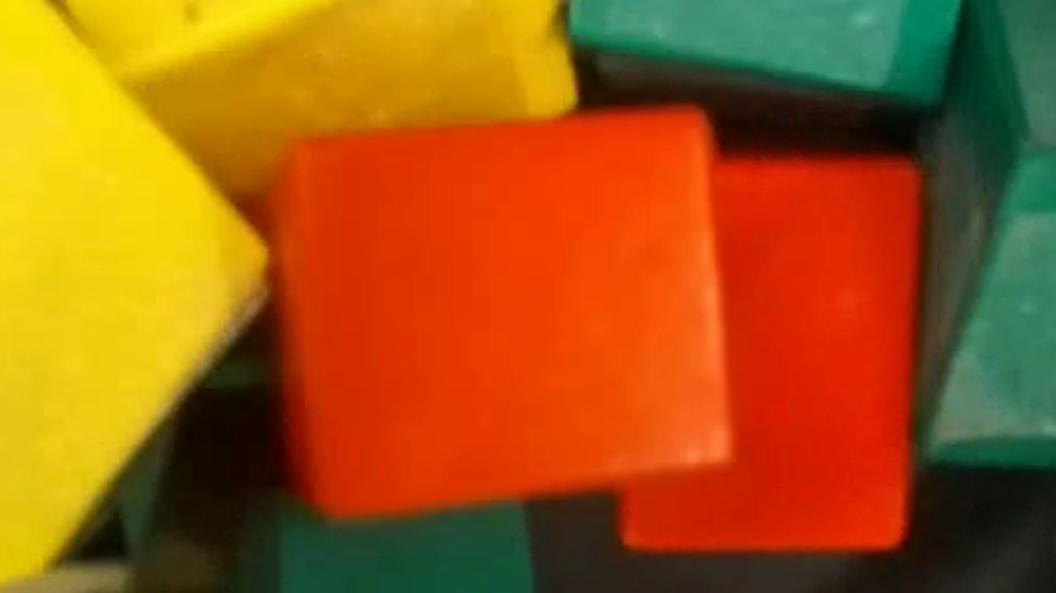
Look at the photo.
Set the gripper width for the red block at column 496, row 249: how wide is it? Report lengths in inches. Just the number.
1.6

